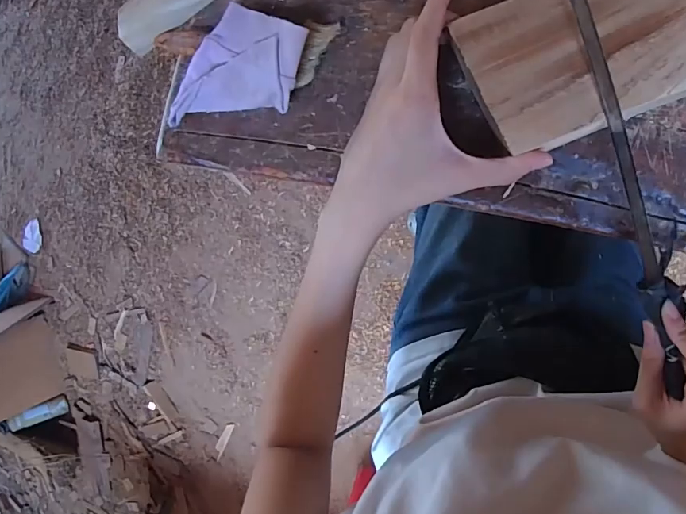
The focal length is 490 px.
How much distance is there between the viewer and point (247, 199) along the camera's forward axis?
4.336 ft

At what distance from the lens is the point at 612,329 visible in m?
0.402

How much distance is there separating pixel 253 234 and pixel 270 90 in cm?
99.8

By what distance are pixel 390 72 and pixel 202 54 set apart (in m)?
0.163

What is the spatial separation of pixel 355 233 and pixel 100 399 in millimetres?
1537

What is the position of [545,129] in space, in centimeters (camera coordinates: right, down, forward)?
(11.9, -8.0, 27.1)

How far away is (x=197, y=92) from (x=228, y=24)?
5.7 centimetres

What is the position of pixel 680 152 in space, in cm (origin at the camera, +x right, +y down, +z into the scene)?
(23.3, -7.9, 27.8)

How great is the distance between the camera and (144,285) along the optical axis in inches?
54.85

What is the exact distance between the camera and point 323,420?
37.9 cm

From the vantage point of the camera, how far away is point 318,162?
348 mm

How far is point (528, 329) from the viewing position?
16.84 inches

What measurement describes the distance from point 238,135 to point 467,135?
174 mm

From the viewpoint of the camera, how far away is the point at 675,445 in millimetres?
274

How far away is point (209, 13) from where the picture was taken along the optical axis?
0.377 metres

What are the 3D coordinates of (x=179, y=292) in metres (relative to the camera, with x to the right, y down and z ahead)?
(-0.489, 0.095, 1.373)

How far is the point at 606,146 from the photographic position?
0.296 metres
